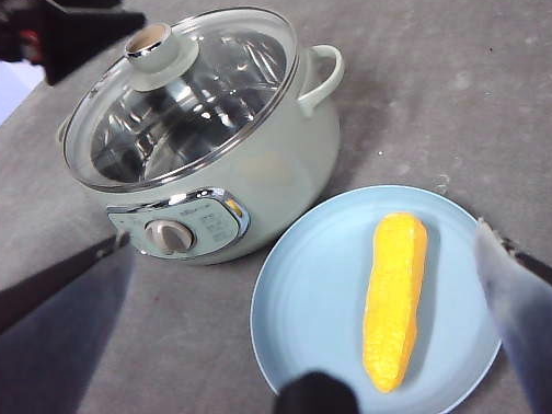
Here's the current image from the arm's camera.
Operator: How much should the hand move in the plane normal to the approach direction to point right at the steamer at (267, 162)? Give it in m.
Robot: left: 0.033, down: 0.082
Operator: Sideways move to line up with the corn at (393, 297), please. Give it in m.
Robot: right: 0.061
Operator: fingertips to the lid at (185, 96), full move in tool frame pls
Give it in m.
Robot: left: 0.131, down: 0.066, forward: 0.397
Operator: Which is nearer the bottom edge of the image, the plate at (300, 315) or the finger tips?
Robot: the plate at (300, 315)
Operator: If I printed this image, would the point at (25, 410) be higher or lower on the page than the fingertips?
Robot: lower
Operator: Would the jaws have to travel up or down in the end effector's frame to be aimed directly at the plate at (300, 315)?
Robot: down
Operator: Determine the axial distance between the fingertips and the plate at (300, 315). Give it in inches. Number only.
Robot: 8.4
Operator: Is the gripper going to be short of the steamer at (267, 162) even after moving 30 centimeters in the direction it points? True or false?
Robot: false
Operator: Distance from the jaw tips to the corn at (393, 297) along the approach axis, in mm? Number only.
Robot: 175
